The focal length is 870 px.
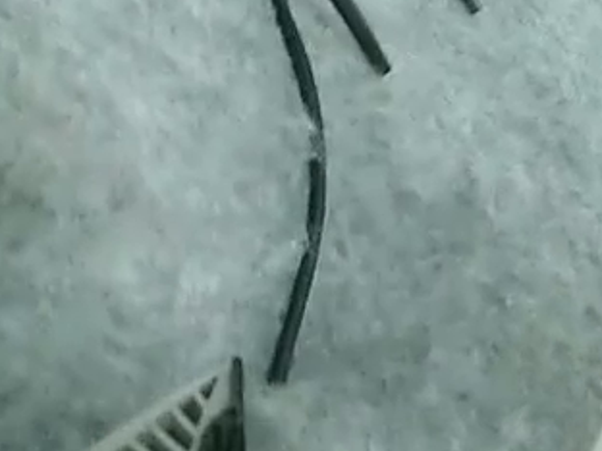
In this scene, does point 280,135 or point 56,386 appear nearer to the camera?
point 56,386

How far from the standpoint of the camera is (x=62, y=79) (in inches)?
7.34

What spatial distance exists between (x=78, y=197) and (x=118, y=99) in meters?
0.026

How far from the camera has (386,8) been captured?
0.260 meters

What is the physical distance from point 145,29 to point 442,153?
96 millimetres

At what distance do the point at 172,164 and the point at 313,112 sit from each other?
47mm

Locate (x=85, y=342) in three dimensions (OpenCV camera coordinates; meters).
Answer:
(-0.042, 0.023, 0.171)

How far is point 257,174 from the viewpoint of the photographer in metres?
0.209

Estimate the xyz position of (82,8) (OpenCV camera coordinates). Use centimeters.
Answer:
(-4.8, -4.8, 19.5)

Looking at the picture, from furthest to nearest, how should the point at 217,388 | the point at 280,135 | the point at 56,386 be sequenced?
the point at 280,135, the point at 56,386, the point at 217,388

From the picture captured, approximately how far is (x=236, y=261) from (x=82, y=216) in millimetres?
37

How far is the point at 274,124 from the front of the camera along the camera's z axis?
217 millimetres

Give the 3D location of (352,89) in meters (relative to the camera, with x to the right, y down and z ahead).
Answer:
(0.014, -0.037, 0.239)

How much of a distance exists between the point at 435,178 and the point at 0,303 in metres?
0.130

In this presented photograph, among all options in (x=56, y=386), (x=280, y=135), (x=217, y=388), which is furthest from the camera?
(x=280, y=135)

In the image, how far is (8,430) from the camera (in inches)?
6.23

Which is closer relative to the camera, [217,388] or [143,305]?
[217,388]

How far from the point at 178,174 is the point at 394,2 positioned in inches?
4.10

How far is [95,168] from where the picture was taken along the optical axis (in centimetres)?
18.4

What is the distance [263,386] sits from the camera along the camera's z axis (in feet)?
0.630

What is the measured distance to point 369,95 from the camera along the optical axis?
0.243 metres

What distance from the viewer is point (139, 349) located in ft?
0.582
